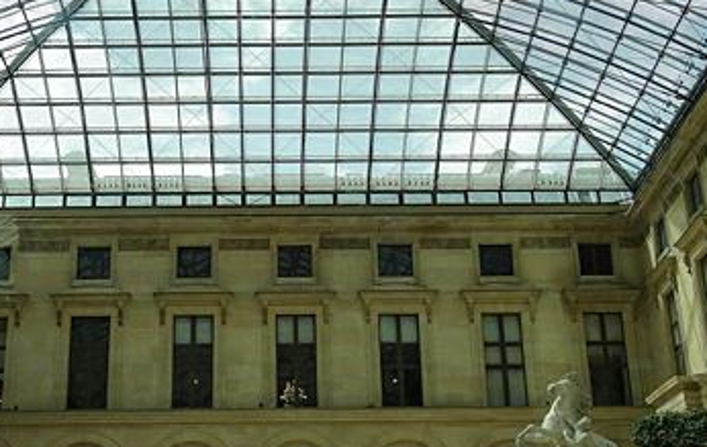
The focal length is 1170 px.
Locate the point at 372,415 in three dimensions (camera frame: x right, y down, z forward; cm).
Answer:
(68, 729, 4550)

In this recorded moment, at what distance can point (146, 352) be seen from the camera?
150 feet

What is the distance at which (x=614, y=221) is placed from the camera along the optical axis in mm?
48901

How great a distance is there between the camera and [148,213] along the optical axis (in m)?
47.2

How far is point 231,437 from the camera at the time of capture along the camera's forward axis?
147ft

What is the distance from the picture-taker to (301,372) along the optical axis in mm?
46478

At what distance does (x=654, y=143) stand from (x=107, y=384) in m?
23.1

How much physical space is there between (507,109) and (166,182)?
47.2 feet

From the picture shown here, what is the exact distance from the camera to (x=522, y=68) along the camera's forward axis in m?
46.6

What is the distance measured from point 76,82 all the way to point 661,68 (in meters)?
22.1

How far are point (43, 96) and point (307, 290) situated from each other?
13183 mm

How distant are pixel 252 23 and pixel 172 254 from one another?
10.1 meters

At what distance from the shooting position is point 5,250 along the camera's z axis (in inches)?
1836

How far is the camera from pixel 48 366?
45157mm

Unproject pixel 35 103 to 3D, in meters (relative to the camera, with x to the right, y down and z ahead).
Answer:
(-12.84, -4.85, 46.05)

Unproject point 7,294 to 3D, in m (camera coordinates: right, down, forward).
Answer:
(-13.74, 2.88, 45.54)

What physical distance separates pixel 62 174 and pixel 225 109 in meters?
7.47

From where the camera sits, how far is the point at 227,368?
1812 inches
